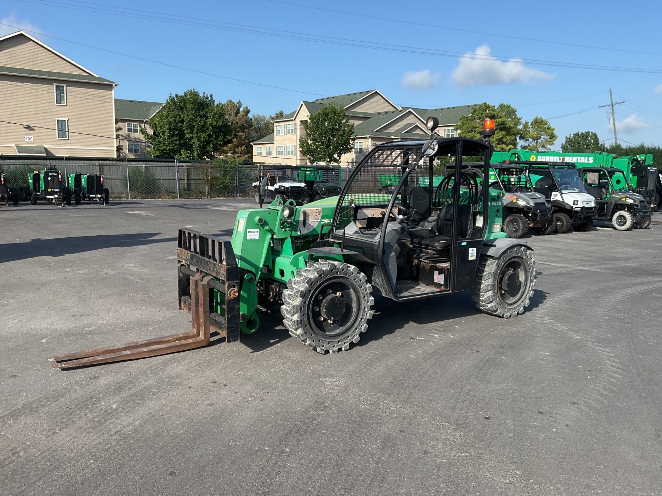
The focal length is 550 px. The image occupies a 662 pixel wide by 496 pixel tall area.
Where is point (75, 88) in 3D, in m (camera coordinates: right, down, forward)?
(-18.98, -11.86, 40.78)

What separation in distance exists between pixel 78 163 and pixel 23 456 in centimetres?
3151

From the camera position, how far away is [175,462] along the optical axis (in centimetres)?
363

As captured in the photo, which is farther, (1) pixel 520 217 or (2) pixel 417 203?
(1) pixel 520 217

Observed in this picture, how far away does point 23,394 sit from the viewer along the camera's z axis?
463 centimetres

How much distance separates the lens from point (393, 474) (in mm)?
3551

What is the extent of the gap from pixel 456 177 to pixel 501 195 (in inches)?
54.4

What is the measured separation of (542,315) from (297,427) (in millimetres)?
4611

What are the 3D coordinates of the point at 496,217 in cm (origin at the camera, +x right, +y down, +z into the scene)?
(218, -41, 721)

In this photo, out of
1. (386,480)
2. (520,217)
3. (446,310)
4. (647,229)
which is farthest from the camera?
(647,229)

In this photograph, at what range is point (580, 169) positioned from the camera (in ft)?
67.3

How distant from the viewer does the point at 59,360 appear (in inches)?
209

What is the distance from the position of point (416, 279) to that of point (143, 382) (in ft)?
11.0

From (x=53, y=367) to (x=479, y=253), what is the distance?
482 cm

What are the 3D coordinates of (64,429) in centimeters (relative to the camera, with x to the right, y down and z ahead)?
(-197, 134, 405)

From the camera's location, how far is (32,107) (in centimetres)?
3947

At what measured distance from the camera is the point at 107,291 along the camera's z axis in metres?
8.40

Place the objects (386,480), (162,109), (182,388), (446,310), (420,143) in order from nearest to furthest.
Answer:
(386,480), (182,388), (420,143), (446,310), (162,109)

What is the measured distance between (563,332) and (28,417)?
576cm

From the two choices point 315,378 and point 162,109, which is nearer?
point 315,378

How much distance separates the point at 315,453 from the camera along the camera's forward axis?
12.4ft

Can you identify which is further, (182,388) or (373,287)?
(373,287)

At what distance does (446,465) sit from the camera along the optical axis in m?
3.67
